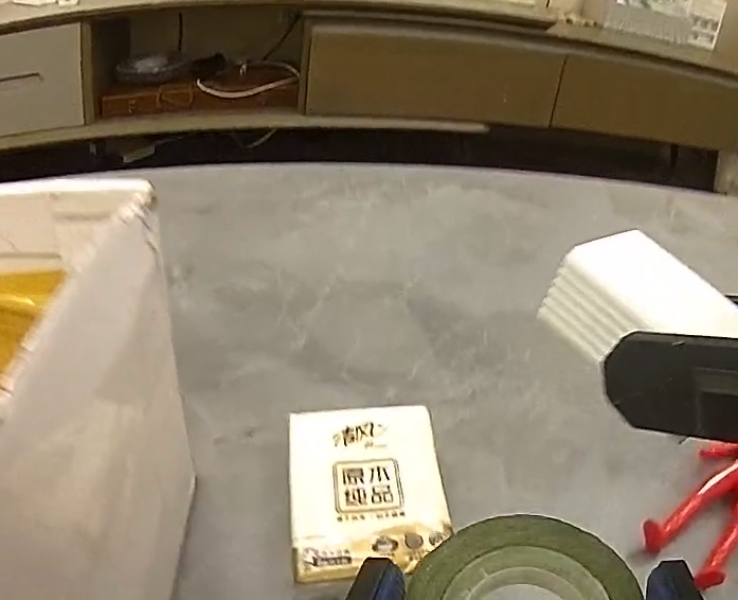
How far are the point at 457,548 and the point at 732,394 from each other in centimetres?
6.1

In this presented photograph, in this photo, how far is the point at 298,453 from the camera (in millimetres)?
228

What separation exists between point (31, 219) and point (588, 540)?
7.04 inches

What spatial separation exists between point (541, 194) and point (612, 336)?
1.249 feet

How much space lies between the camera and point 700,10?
160.2 centimetres

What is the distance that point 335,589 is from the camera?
0.190 metres

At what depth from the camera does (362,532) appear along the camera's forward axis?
20.0cm

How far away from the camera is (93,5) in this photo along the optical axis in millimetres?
1247

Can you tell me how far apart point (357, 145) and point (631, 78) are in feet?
2.260

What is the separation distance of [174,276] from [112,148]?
1.377 meters

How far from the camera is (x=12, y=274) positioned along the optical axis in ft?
0.630

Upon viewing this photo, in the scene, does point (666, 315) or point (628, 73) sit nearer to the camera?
point (666, 315)

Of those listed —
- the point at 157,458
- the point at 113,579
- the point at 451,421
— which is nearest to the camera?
the point at 113,579

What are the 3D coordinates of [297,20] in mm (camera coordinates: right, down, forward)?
(-208, -695, 1522)

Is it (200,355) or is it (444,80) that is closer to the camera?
(200,355)

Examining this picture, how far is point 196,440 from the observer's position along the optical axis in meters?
0.264

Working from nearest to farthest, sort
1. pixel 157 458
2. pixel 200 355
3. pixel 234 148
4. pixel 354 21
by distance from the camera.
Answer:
pixel 157 458 < pixel 200 355 < pixel 354 21 < pixel 234 148

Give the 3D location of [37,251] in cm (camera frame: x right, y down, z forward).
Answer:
(-10.6, -1.9, 18.7)

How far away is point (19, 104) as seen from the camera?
1.296 metres

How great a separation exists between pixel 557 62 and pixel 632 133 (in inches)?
11.74

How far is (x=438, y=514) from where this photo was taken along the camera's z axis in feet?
0.678

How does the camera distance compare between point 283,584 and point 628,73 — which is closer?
point 283,584

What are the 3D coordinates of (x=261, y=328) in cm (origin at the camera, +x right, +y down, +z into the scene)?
(-5.5, 1.3, 32.7)
